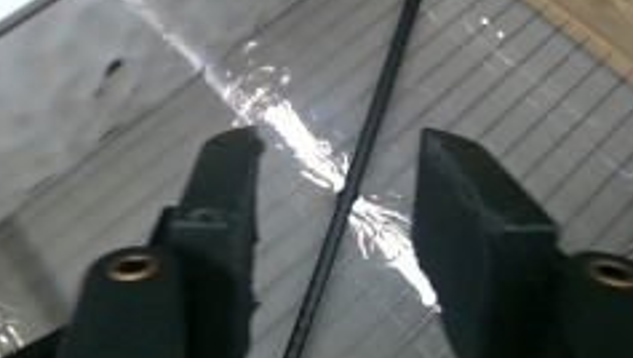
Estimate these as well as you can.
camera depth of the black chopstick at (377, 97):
8 inches
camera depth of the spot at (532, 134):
8 inches
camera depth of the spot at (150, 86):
8 inches
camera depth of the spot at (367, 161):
8 inches
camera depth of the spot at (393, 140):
8 inches
